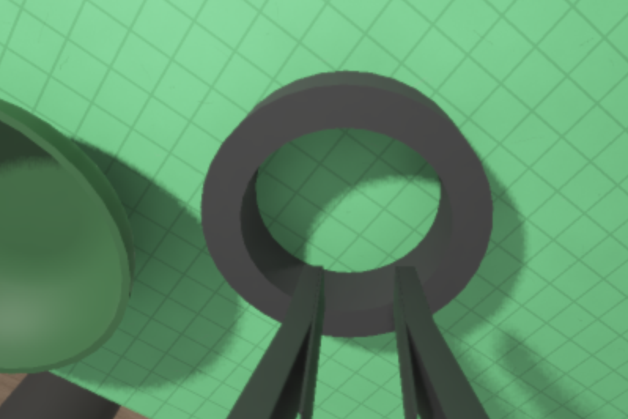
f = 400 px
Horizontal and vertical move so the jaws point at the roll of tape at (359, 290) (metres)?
right by 0.000, down by 0.036

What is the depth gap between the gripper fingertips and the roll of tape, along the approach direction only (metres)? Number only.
0.042

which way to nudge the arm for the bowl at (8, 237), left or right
left

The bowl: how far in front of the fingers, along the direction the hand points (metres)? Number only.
0.049

